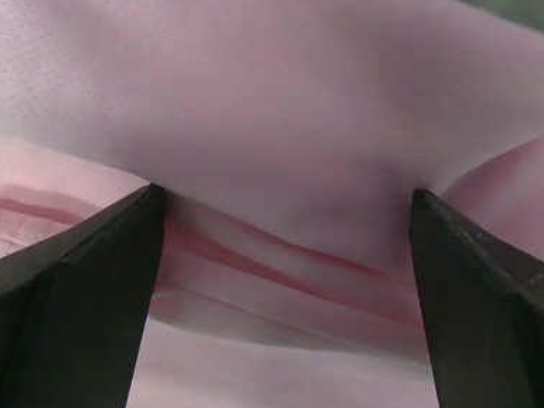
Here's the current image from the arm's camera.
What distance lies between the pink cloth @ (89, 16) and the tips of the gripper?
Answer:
Roughly 6.6cm.
